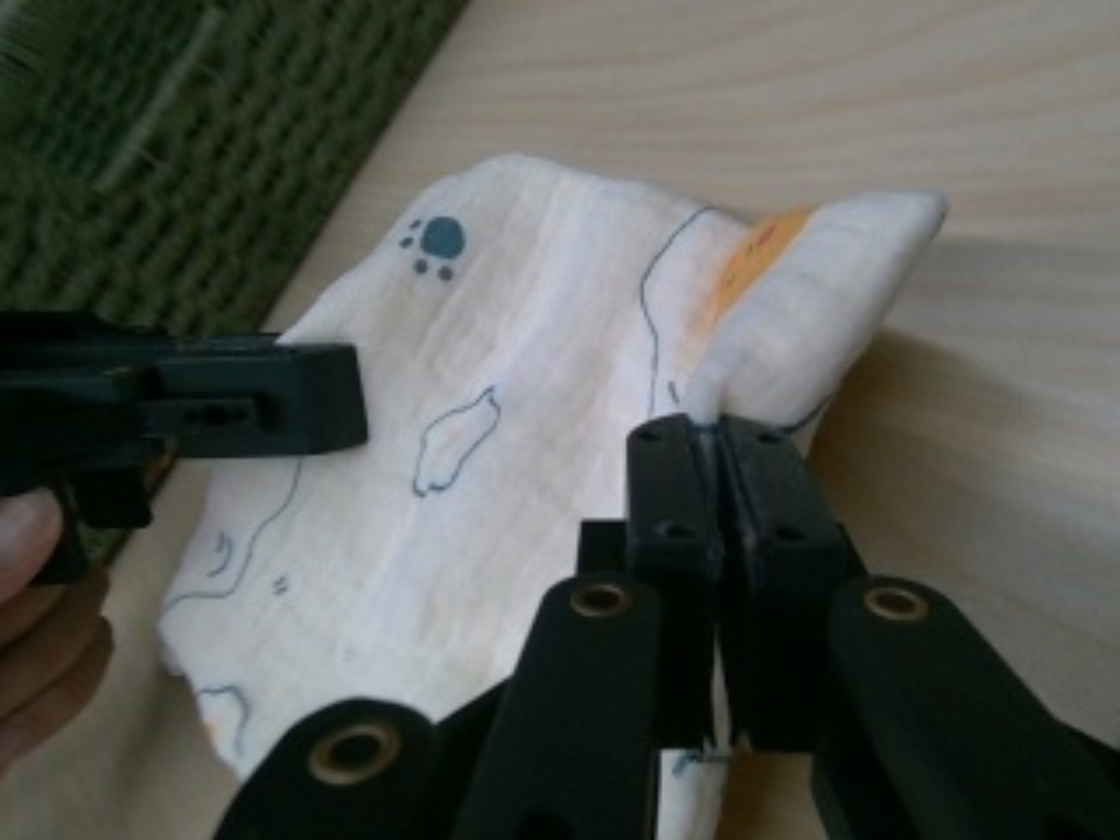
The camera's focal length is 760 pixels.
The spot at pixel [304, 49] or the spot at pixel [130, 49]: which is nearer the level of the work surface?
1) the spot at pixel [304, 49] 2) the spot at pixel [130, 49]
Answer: 1) the spot at pixel [304, 49]
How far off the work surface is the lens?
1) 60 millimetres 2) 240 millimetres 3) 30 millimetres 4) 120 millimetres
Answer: 4) 120 millimetres
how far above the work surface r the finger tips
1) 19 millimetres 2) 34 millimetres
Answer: 2) 34 millimetres
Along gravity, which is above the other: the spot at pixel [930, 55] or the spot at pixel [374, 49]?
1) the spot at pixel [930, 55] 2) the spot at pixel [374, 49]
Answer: 2) the spot at pixel [374, 49]
